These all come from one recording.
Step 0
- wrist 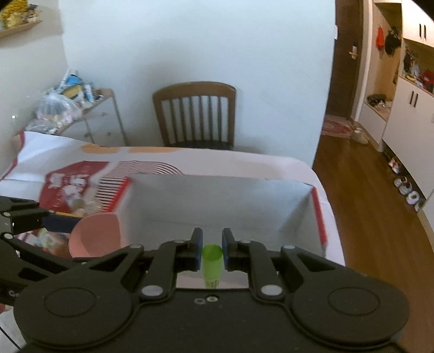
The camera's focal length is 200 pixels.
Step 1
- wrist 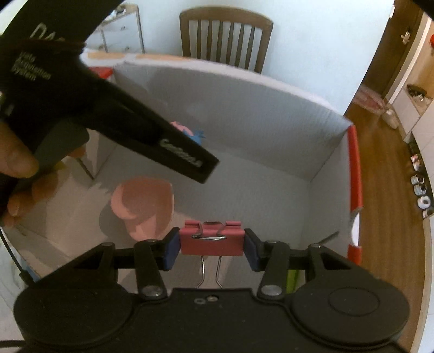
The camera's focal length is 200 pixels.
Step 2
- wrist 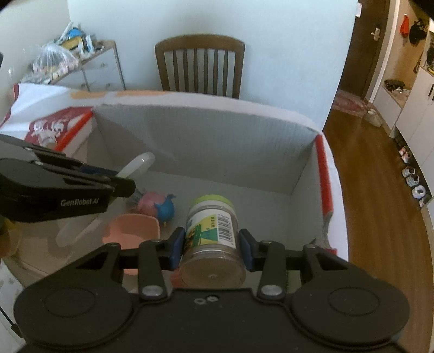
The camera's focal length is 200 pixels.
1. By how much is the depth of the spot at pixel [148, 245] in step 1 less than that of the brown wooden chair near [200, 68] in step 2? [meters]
0.865 metres
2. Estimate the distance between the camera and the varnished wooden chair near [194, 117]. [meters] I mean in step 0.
1.129 metres
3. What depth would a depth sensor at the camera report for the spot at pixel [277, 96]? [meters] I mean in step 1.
0.173 metres
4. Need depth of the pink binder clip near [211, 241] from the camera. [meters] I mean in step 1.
0.121 metres
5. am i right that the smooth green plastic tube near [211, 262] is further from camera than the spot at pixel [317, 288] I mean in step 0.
Yes
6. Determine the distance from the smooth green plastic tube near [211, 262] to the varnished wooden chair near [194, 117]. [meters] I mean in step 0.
1.110 metres
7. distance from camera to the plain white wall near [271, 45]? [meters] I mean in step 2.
0.781 metres
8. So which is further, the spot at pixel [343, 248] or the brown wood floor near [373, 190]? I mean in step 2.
The brown wood floor near [373, 190]
